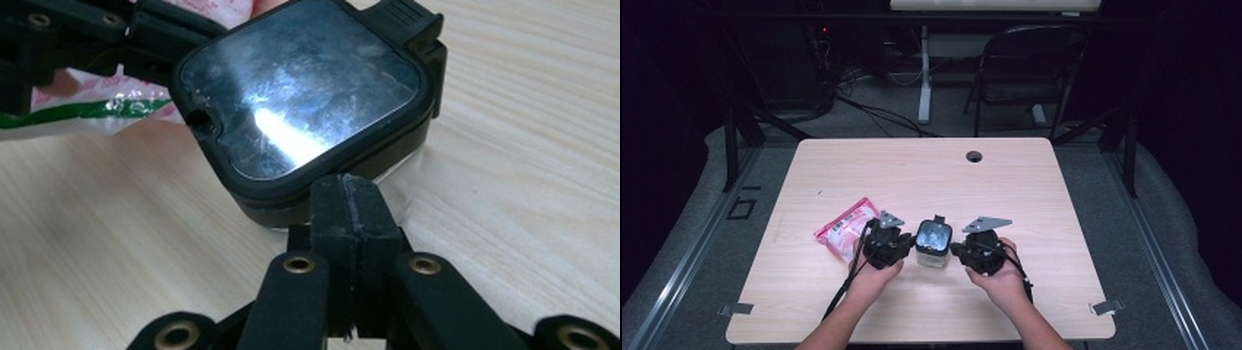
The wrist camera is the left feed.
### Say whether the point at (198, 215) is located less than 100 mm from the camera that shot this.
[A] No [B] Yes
[A]

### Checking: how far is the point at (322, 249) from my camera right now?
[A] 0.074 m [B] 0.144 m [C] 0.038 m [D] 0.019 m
[A]

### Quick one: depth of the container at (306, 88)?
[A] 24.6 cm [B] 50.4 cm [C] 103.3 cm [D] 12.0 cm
[D]

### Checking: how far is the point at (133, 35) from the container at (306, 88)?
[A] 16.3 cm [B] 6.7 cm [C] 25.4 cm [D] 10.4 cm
[B]

